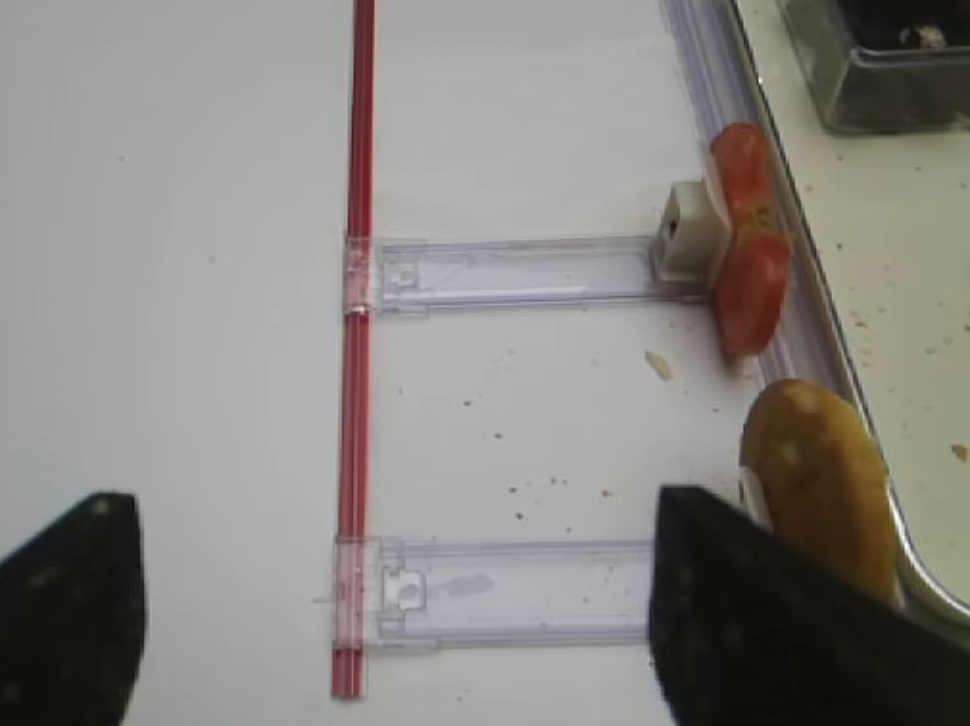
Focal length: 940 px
(1) Could you estimate how far the thin red strip is from the fingertips of the gripper?
(A) 12.8 cm (B) 24.8 cm
Solution: (B)
